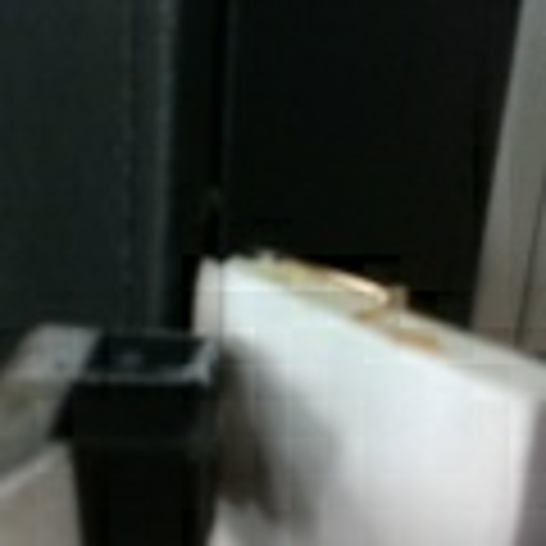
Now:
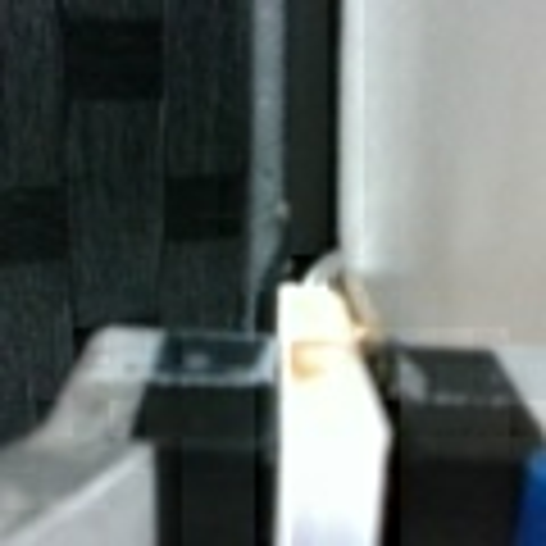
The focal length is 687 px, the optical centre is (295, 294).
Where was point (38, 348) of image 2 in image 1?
out of view
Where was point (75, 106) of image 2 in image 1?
out of view
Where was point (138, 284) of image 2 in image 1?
out of view
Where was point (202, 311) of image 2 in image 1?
out of view
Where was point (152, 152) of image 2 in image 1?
out of view
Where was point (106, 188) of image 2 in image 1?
out of view
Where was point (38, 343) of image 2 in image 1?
out of view
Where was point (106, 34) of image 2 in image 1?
out of view
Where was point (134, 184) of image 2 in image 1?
out of view
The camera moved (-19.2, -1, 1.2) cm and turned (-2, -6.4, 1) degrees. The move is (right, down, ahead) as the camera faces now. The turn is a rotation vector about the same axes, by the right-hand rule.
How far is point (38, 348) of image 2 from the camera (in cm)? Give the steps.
In image 1: out of view, so can't triangulate
Estimated depth ~ 28.1 cm
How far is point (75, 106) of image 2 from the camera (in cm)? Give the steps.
In image 1: out of view, so can't triangulate
Estimated depth ~ 24.9 cm
